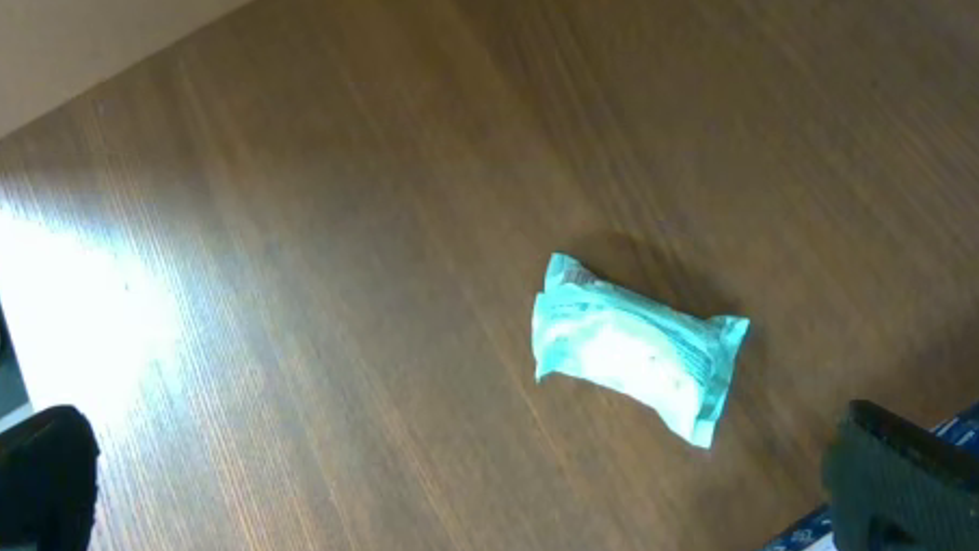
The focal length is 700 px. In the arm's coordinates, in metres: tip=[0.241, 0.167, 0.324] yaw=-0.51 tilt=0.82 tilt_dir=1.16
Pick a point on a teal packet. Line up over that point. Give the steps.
Teal packet: pixel (619, 342)
Spot straight below the gripper: (541, 456)
Error right in the picture ≈ 0.046 m
Error up in the picture ≈ 0.060 m
Picture right, in the arm's axes = (cos(yaw), sin(yaw)) = (cos(-0.51), sin(-0.51)) = (0.873, -0.488)
Picture up, in the arm's axes = (-sin(yaw), cos(yaw)) = (0.488, 0.873)
Move = error right × picture right + error up × picture up = 0.046 × (0.873, -0.488) + 0.060 × (0.488, 0.873) = (0.069, 0.030) m
Target = tip + move = (0.241, 0.167) + (0.069, 0.030) = (0.310, 0.197) m
Distance to move = √(0.069² + 0.030²) = 0.075 m
Lined up before moving (within 0.02 m)? 0.075 ≥ 0.02, so no
